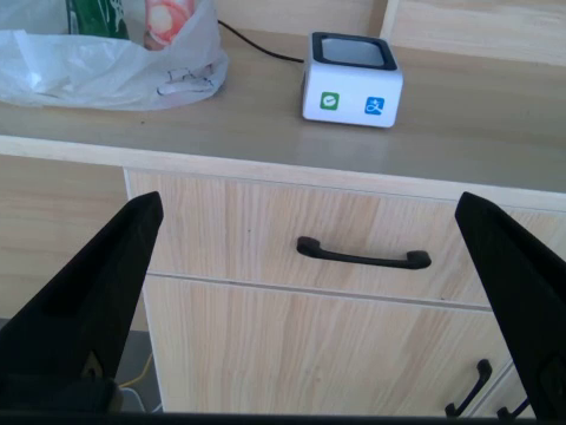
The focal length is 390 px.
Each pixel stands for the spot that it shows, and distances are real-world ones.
Q: Next, the distance between the spot at pixel <443, 188> and the spot at pixel <368, 242>.
A: 3.4 inches
Q: How far off is the spot at pixel <84, 106> from whoever took this picture?
A: 13.4 inches
Q: If I'm looking through this camera, how far away is the spot at pixel <48, 116>?
A: 13.7 inches
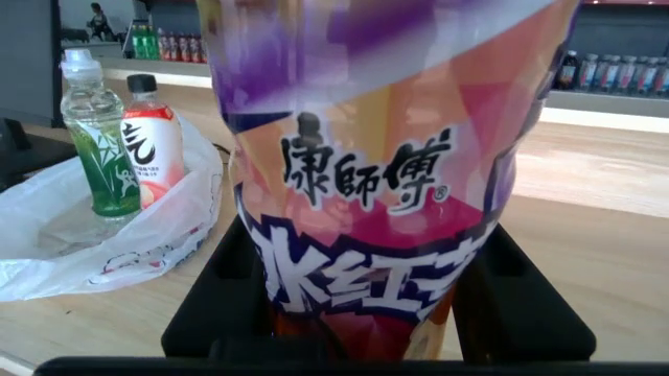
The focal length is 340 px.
Q: Next, the distance between the spot at pixel <44, 354> and the spot at pixel <593, 150>.
A: 27.8 inches
Q: How far off is the spot at pixel <347, 244> from whoever took this picture?
A: 2.5 inches
Q: If I'm looking through this camera, how far away is the spot at pixel <407, 165>?
A: 2.2 inches
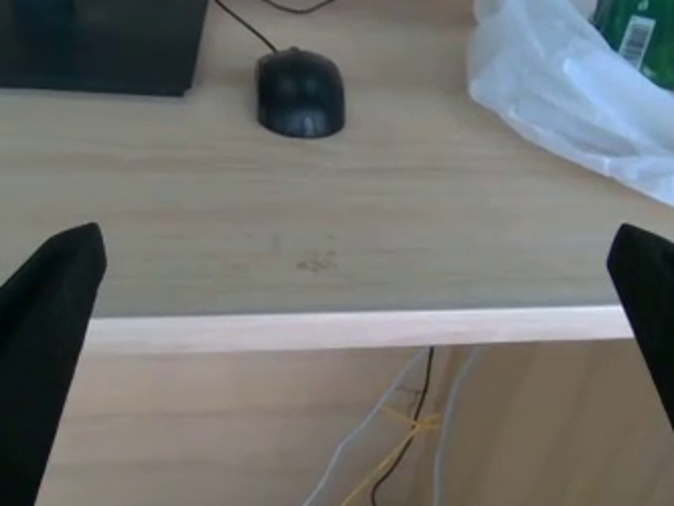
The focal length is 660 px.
Q: Next, the distance between the spot at pixel <270, 114> and the spot at pixel <61, 336>.
A: 11.1 inches
Q: How far off is the spot at pixel <270, 114> from whoever took this picture?
A: 14.7 inches
Q: If I'm looking through this camera, how far away is the spot at pixel <334, 189>?
A: 12.9 inches
